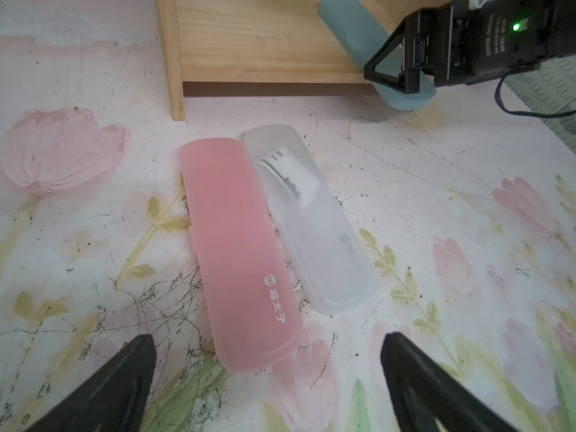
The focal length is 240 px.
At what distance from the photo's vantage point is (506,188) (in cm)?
41.2

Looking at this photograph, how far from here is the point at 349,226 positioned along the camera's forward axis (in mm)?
287

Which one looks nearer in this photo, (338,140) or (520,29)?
(520,29)

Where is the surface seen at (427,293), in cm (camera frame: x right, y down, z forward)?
(15.0, 7.8, 27.8)

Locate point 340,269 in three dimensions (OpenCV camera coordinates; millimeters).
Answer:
(53, 52, 258)

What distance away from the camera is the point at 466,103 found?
51.1cm

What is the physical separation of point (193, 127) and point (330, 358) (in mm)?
276

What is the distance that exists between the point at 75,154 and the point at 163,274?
0.506 feet

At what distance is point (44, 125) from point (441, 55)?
40.5 cm

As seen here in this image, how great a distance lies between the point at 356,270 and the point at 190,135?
0.781 ft

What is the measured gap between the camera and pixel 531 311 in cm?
30.9

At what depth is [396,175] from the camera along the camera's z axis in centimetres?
35.3

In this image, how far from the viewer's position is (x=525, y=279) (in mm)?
330

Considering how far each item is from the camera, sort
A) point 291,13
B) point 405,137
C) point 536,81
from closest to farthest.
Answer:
point 291,13 → point 405,137 → point 536,81

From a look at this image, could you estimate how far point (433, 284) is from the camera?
286mm

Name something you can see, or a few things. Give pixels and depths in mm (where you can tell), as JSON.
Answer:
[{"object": "pink case", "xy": [238, 243], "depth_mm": 221}, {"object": "clear case", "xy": [320, 232]}]

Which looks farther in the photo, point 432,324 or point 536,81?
point 536,81

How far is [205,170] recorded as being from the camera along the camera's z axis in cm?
24.2
